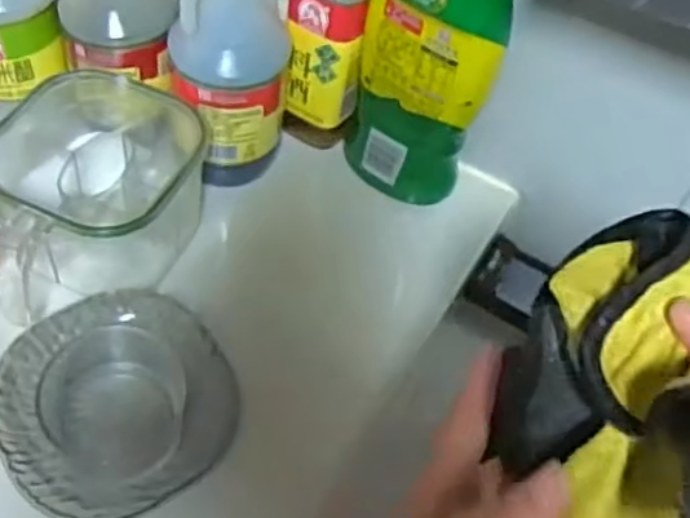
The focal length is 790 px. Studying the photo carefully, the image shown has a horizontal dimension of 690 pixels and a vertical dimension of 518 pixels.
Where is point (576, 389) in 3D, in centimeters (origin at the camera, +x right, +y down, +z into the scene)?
(9.4, 5.3, 34.8)

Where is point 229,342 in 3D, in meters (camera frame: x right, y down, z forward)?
(-0.077, 0.055, 0.525)

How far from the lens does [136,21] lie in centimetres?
54.7

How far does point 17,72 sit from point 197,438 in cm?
31.7

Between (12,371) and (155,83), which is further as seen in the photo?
(155,83)

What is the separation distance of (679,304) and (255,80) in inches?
12.76

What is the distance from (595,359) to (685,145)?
368 millimetres

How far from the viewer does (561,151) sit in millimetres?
668

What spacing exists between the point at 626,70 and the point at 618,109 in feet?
0.102

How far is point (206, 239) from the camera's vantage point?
0.698 meters

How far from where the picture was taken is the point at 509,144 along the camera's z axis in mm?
670

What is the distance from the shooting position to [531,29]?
63.3 cm

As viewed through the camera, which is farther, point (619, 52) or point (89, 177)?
point (619, 52)

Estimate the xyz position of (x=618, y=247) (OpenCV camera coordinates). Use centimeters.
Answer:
(11.2, -0.6, 34.7)

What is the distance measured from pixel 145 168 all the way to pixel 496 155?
0.289m

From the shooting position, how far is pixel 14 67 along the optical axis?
1.918 ft

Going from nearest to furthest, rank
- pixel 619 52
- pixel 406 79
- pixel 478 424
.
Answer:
pixel 478 424 < pixel 406 79 < pixel 619 52

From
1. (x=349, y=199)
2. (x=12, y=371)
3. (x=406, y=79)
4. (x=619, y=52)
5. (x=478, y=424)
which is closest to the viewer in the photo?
(x=478, y=424)

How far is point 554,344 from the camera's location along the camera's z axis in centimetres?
35.8

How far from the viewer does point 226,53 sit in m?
0.540

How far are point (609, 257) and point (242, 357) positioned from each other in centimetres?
25.7

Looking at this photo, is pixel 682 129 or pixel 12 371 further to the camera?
pixel 682 129

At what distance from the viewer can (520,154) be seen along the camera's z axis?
67.3 cm
